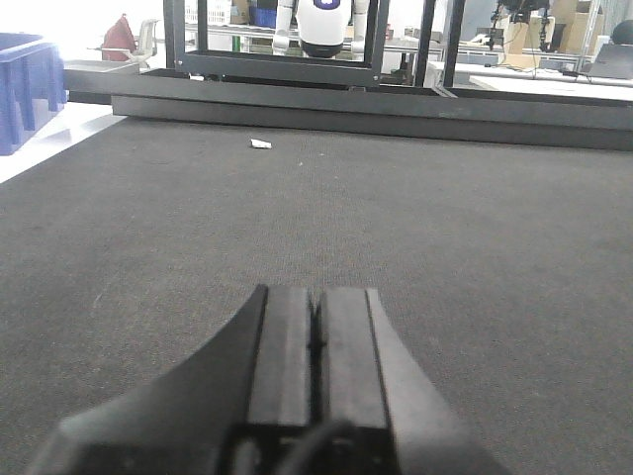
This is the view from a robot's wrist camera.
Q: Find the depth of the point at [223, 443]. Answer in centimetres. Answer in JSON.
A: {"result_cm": 6.1}
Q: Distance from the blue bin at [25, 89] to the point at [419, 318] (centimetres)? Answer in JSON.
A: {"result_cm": 67.2}
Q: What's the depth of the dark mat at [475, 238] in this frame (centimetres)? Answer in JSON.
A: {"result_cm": 52.2}
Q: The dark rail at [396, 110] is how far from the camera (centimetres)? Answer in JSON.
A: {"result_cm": 91.1}
